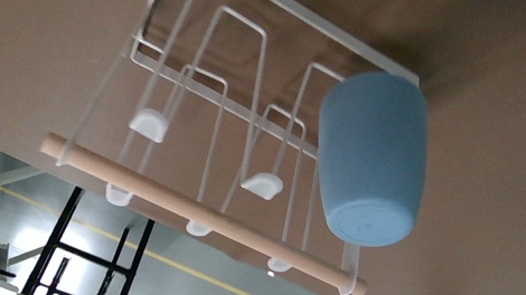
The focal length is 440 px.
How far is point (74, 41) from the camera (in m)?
0.425
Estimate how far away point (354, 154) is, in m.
0.275
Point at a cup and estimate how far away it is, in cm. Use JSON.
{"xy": [374, 159], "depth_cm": 26.6}
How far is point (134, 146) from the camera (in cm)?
55.2
